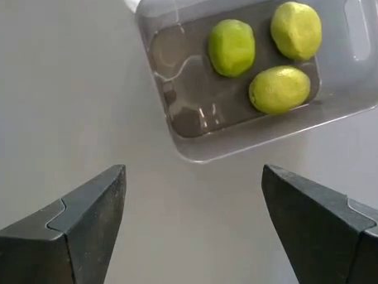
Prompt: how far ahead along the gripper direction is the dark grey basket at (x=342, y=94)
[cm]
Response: 16.7 cm

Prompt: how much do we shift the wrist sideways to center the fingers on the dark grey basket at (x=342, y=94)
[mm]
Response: 155 mm to the right

